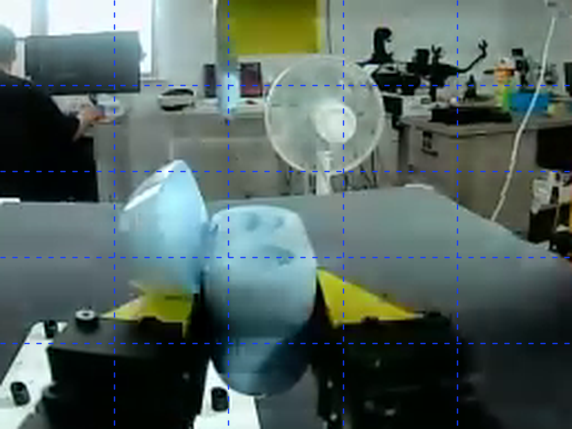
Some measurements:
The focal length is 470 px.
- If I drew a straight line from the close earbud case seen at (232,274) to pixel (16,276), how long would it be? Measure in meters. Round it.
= 0.41
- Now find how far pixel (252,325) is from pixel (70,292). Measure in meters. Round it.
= 0.36
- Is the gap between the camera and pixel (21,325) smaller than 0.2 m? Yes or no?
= No
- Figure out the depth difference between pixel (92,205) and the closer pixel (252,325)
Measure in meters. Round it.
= 0.58
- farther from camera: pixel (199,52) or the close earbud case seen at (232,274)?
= pixel (199,52)
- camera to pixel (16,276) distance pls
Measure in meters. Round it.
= 0.41
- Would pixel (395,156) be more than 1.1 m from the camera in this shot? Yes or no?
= Yes
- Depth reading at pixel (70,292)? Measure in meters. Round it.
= 0.40
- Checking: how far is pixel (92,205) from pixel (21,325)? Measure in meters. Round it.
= 0.37
